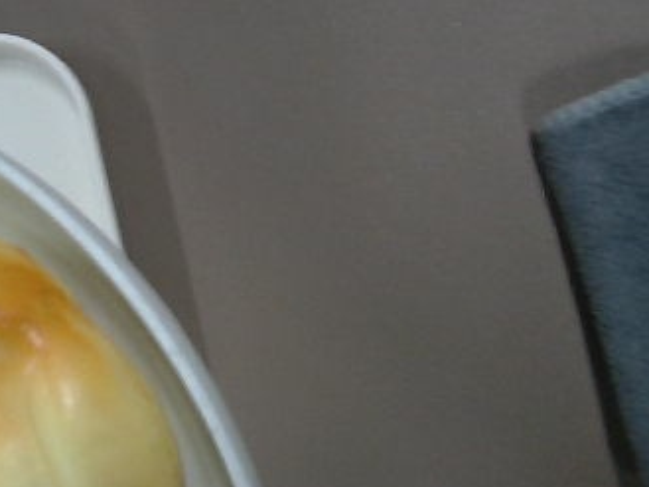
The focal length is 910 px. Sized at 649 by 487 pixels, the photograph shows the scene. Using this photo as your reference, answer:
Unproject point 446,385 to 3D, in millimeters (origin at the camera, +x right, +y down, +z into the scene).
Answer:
(39, 46, 307)

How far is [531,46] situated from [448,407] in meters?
0.118

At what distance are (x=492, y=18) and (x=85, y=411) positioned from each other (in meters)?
0.178

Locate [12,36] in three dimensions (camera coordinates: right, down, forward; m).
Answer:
(-0.106, -0.071, 0.298)

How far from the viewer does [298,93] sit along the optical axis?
0.977 ft

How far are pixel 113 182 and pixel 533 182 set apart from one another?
0.452 ft

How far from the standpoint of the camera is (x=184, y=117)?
30.2 cm

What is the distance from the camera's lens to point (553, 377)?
304 millimetres

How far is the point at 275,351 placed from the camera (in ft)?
1.020

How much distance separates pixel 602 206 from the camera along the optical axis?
285 mm

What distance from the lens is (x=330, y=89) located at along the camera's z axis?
297 mm

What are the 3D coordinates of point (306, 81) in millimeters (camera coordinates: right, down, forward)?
(-6, -53, 297)

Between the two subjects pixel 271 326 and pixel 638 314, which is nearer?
pixel 638 314

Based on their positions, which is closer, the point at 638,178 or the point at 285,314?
the point at 638,178

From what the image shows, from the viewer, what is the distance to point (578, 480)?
30.7 centimetres

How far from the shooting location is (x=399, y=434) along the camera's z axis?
1.021 ft

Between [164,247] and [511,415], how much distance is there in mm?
126

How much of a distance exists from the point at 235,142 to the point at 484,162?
8.0cm

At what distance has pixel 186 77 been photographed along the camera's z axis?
30.0cm

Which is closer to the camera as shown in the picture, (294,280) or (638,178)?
(638,178)

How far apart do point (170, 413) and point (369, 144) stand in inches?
5.16
